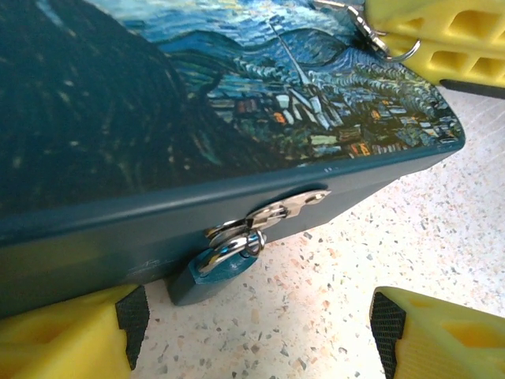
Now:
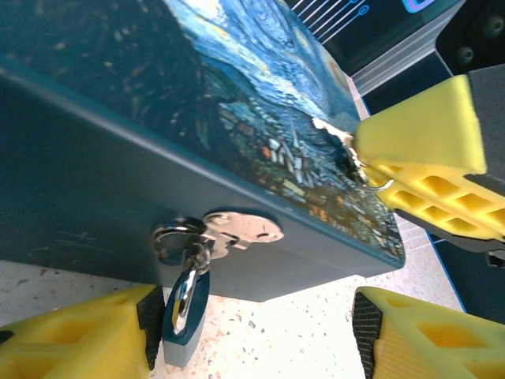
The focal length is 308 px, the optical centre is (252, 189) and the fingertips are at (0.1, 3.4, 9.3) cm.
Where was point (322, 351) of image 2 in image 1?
[394, 258]
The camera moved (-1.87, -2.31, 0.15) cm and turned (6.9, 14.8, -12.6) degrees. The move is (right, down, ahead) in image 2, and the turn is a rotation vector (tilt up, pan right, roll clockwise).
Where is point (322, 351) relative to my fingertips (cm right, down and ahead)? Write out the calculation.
Same point in image 1: (394, 258)
Lens distortion: small
With the camera's turn undone = (394, 258) rotated by (-6.9, -14.8, 12.6) degrees = (289, 312)
Parallax in y = 312 - 351 = -39 px
Pixels from centre = 312 - 189 = 123 px
Depth = (focal length * move down - pixels from centre * move ahead) / parallax = (308 * (-2.31) - 123 * 0.15) / (-39) = (-711.48 - 18.45) / (-39) = -729.93 / (-39) = 18.7 cm
Right of the camera ~ 4.3 cm
Down from the camera ~ 10.0 cm
Offset = (right, down, depth) - fingertips = (4.3, 10.0, 18.7) - (0.1, 3.4, 9.3) = (4.2, 6.6, 9.4) cm
Is that point where the fingertips would close? no
